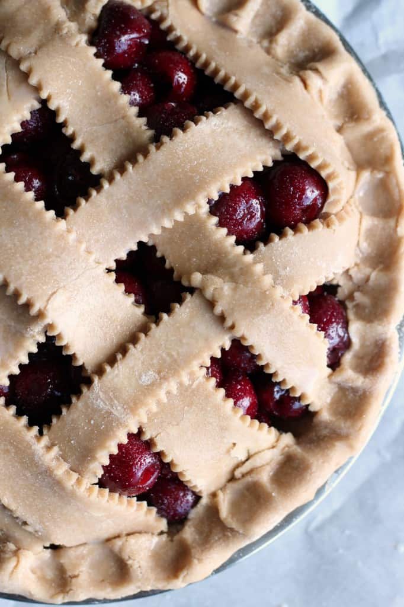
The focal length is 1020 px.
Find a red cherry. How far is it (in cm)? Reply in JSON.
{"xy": [330, 325], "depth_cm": 37.7}
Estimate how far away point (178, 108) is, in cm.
35.7
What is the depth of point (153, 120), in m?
0.357
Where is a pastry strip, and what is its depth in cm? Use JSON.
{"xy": [170, 166], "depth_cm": 34.7}
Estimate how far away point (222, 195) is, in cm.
35.6
